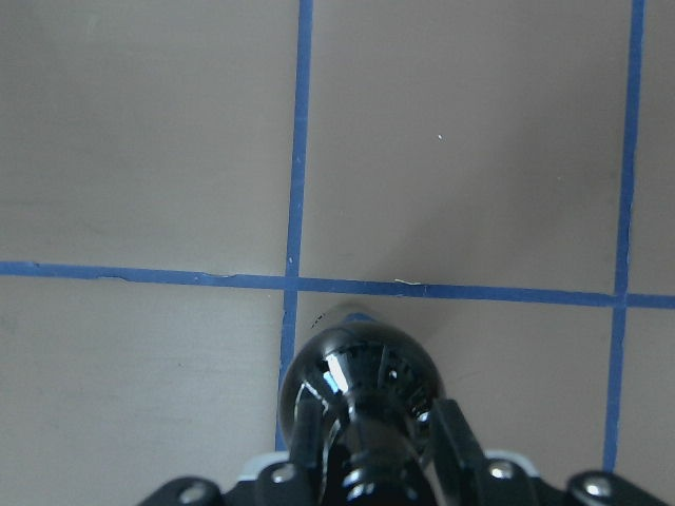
[request] What is the depth value of pixel (31, 222)? Reply in plain English.
[reply] Roughly 0.364 metres from the viewpoint.
[request] Please report the distance between the lens and pixel (91, 427). Reply in plain English.
[reply] 0.364 metres.
[request] Depth reading at pixel (1, 71)? Reply in plain English.
[reply] I'd say 0.364 metres.
[request] I want to know how far pixel (117, 416) is from the camera. Reply in plain English.
[reply] 0.364 metres or so.
[request] Straight-line distance, pixel (625, 229) to pixel (31, 222)? Reply in plain English.
[reply] Estimated: 0.442 metres.
[request] please estimate depth for pixel (625, 229)
Reply in plain English.
[reply] Depth: 0.358 metres.
